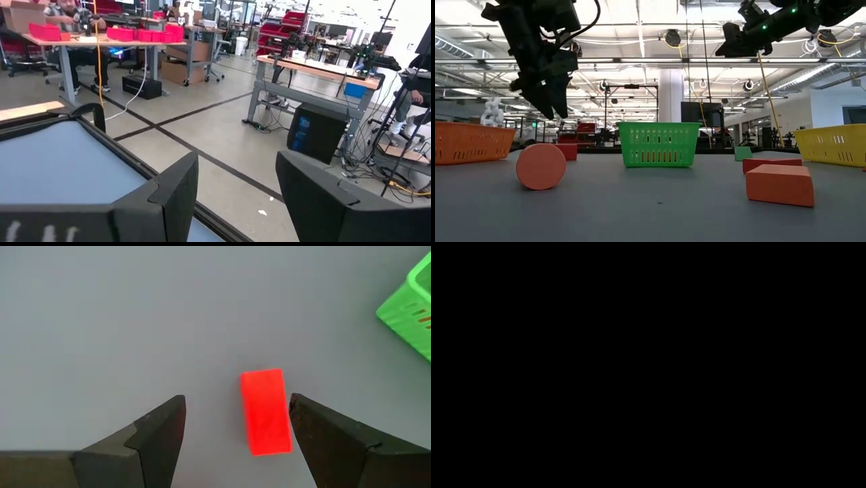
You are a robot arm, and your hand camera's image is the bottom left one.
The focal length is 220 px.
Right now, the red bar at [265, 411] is 2 in from the gripper tips.
